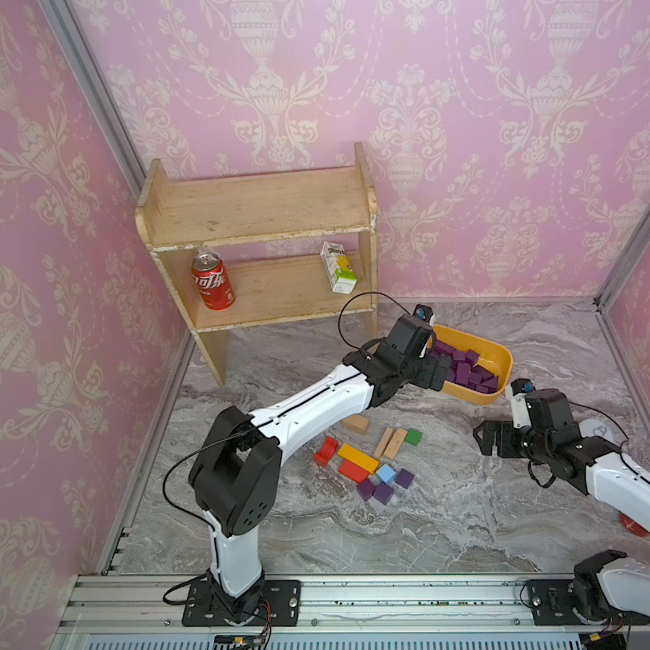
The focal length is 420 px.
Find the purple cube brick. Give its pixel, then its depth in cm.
(382, 492), 86.2 cm
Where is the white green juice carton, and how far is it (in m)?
(341, 278), 0.905 m
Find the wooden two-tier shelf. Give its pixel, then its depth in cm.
(248, 251), 113.3 cm
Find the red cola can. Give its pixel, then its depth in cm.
(209, 275), 83.9 cm
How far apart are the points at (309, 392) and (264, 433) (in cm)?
9.2
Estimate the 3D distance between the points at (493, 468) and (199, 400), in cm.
70.4
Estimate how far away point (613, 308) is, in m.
1.237
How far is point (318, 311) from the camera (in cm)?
91.6
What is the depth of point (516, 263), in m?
1.168
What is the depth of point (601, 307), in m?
1.264
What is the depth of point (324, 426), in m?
0.565
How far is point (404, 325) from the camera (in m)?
0.667
